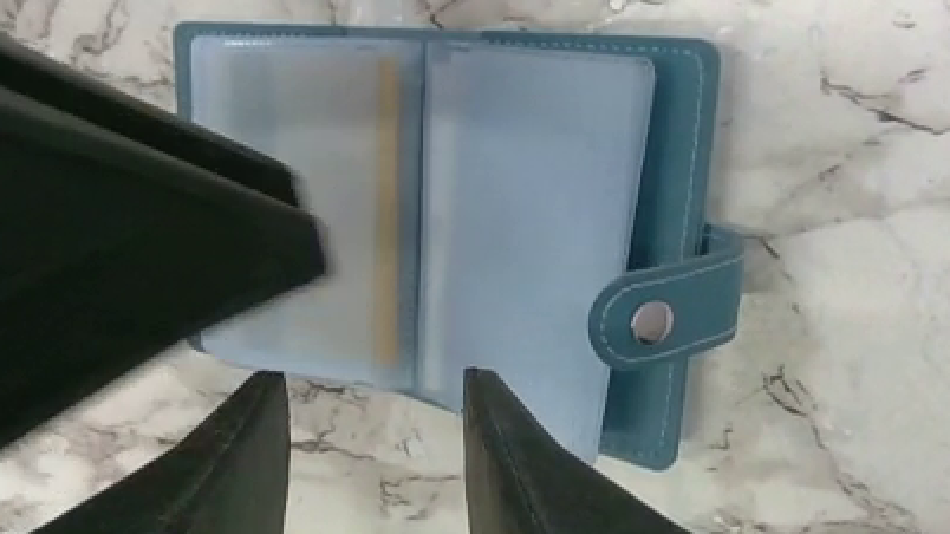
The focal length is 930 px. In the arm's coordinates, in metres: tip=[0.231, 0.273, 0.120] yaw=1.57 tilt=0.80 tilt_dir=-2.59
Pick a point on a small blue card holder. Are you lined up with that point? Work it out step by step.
Small blue card holder: at (506, 183)
Spot straight below the gripper: (554, 282)
Offset right in the image: about -0.015 m
Offset up in the image: about 0.023 m
Image right, in the arm's axes = (cos(yaw), sin(yaw)) = (cos(1.57), sin(1.57)) = (0.001, 1.000)
Image up, in the arm's axes = (-sin(yaw), cos(yaw)) = (-1.000, 0.001)
Move = offset right * image right + offset up * image up = -0.015 * (0.001, 1.000) + 0.023 * (-1.000, 0.001) = (-0.023, -0.015) m
New position = tip + move = (0.231, 0.273) + (-0.023, -0.015) = (0.208, 0.258) m
Distance to move = sqrt((-0.023)^2 + (-0.015)^2) = 0.027 m
Lined up (within 0.02 m)? 0.027 >= 0.02, so no
